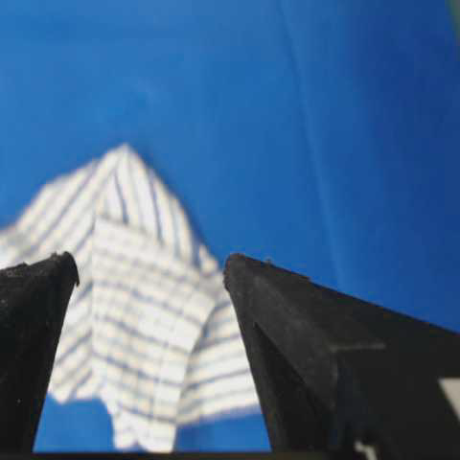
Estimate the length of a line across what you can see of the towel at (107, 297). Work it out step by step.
True size ≈ 21.5 cm
Edge pixels: (28, 207), (213, 419)
Apparent size = √((213 − 28)² + (419 − 207)²) = 281 px
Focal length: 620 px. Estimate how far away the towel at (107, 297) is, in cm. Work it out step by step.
Depth = focal length × true size / apparent size = 620 × 21.5 / 281 = 47.4 cm
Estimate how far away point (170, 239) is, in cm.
48.6
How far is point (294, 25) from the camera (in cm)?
54.4
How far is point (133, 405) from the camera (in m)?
0.441
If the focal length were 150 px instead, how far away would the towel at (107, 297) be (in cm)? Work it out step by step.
Depth = focal length × true size / apparent size = 150 × 21.5 / 281 = 11.5 cm
